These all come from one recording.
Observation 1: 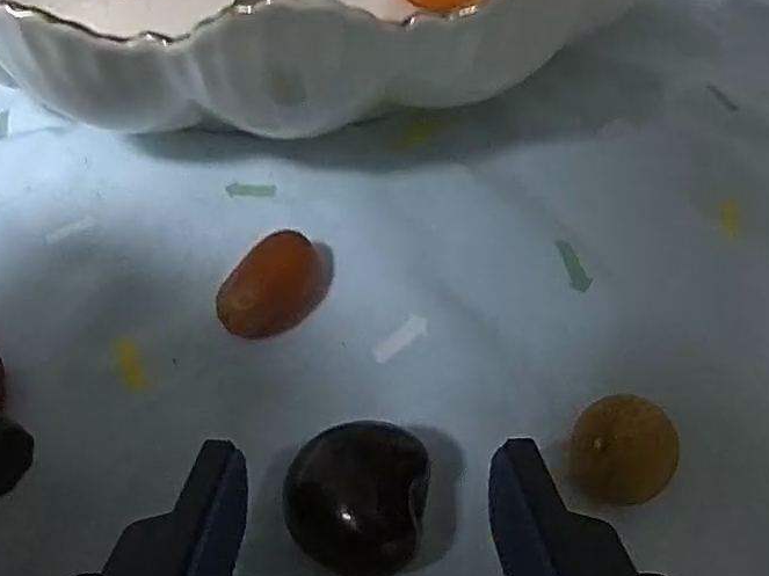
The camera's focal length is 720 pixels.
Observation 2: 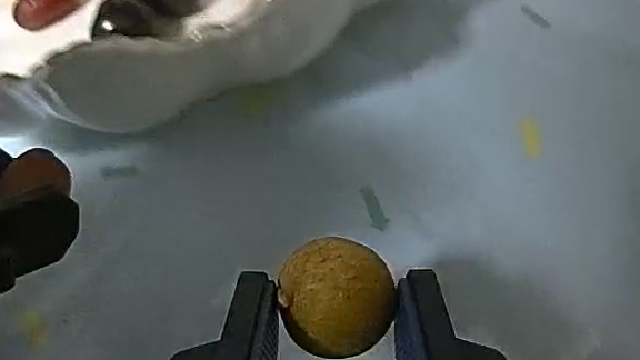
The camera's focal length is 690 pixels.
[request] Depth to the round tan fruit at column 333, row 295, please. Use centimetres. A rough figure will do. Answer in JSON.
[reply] {"estimate_cm": 11}
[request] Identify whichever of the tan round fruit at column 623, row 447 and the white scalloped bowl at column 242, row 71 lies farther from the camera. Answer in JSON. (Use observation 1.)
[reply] {"estimate": "white scalloped bowl"}
